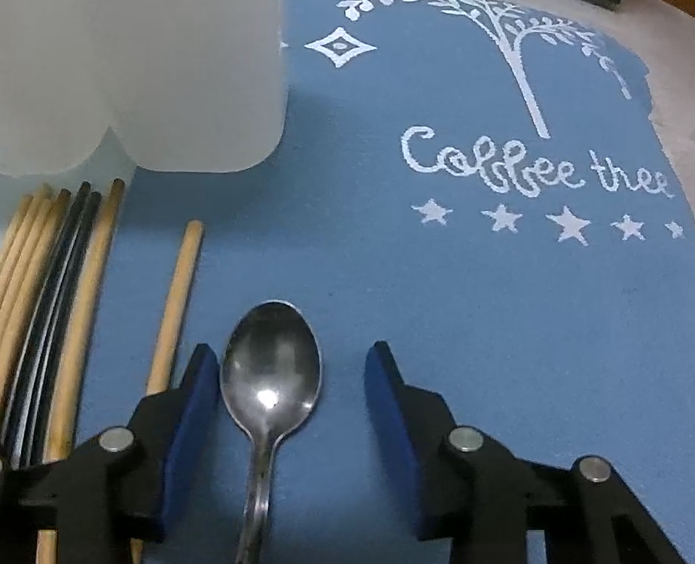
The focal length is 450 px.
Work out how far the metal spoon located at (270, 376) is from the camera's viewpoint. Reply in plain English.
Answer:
Maybe 11.7 cm.
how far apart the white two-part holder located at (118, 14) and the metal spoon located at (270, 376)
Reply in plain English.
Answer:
Straight line: 10.7 cm.
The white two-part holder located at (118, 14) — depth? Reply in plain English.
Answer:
Roughly 9.1 cm from the viewpoint.
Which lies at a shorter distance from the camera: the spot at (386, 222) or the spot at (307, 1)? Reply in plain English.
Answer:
Pretty sure it's the spot at (386, 222).
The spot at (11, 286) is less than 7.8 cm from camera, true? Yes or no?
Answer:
No.
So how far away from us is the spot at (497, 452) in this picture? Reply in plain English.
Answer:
The depth is 7.8 cm.
